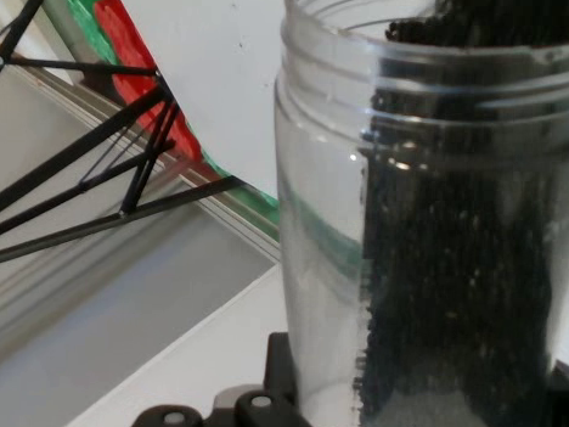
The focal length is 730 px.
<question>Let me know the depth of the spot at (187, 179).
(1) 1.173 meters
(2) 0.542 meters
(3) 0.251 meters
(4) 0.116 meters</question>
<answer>1</answer>
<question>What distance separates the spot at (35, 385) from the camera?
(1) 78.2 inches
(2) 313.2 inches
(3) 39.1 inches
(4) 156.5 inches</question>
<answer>3</answer>
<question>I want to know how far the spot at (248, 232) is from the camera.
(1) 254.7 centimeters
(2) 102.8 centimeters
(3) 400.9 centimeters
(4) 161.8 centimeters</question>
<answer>2</answer>
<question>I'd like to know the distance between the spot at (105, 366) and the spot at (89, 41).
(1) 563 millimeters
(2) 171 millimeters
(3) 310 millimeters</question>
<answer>1</answer>
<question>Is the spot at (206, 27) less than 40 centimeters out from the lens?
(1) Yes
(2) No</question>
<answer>2</answer>
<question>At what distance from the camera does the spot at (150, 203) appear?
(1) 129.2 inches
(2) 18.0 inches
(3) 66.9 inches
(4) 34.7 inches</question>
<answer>4</answer>
